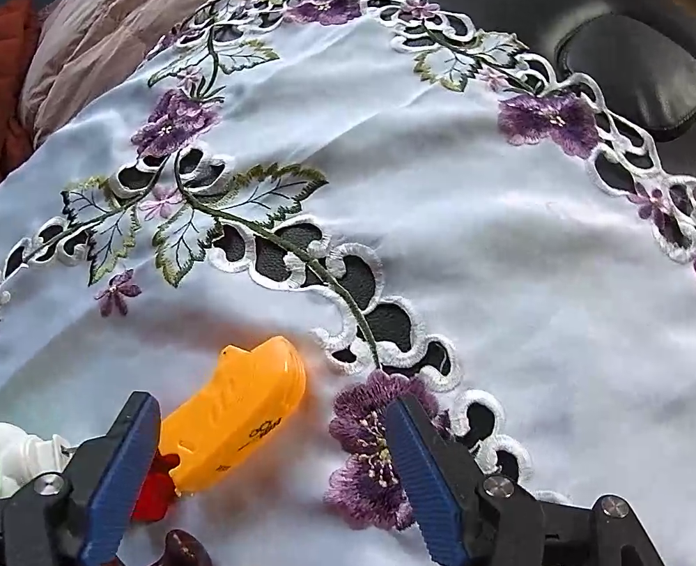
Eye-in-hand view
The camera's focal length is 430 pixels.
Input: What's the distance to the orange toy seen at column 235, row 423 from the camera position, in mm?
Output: 144 mm
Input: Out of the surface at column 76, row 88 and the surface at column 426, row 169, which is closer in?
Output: the surface at column 426, row 169
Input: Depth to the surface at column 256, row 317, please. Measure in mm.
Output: 185 mm
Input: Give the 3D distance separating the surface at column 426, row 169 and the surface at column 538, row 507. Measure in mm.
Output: 168 mm
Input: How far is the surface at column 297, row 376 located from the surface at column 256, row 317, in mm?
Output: 41 mm
